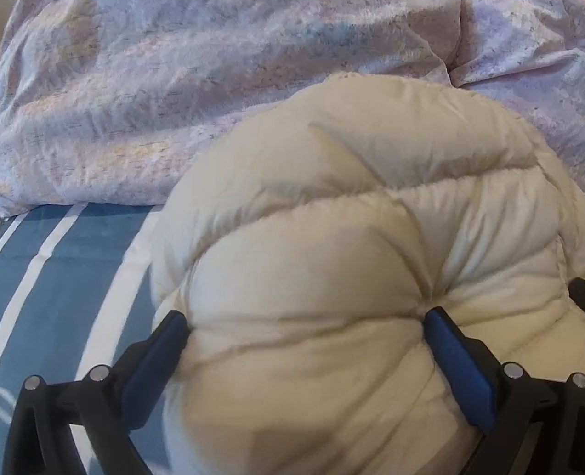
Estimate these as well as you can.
What distance separates the surface at <463, 408> from the camera? No need to be exact. Reply in plain English. 6 cm.
Is it the surface at <134, 372> or the surface at <194, 69> that's farther from the camera? Reply in plain English. The surface at <194, 69> lies farther out.
In the actual world, the surface at <365, 53> is how far from the surface at <410, 60>? No need to be exact. Reply in plain English. 4 cm
